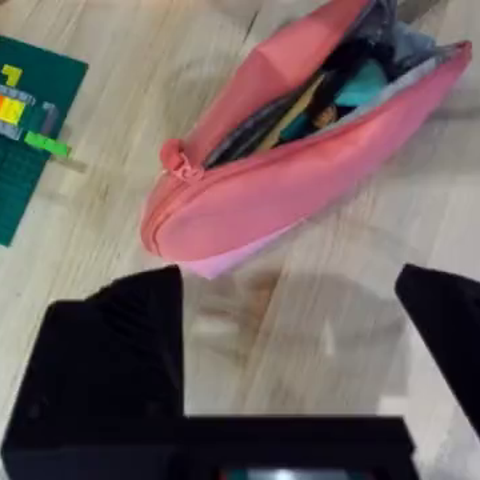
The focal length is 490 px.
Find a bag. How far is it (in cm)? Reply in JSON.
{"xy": [232, 195], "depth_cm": 27.9}
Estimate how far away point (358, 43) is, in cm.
32.8
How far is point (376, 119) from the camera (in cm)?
26.9
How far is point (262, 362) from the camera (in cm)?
34.3
